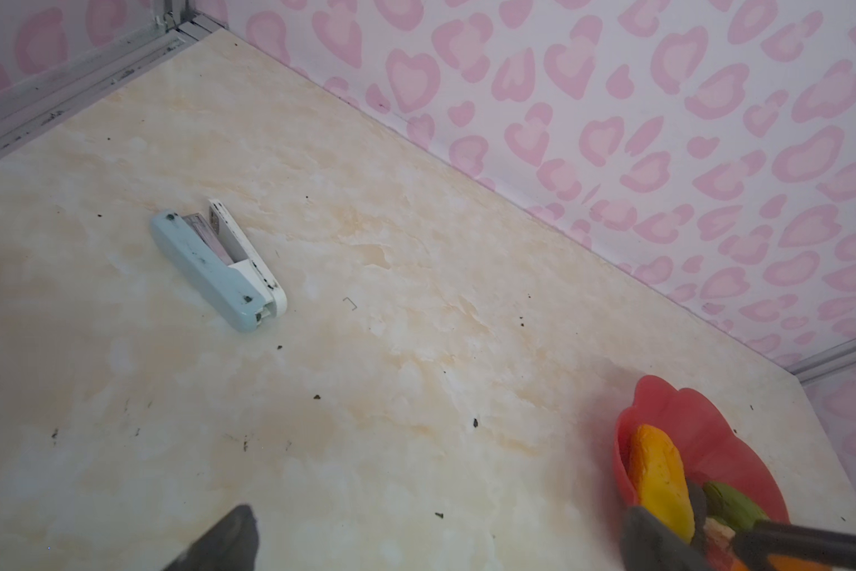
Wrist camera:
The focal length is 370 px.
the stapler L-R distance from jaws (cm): 16.0 left
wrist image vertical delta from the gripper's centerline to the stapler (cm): 0.4 up
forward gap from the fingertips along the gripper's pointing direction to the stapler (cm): 20.2
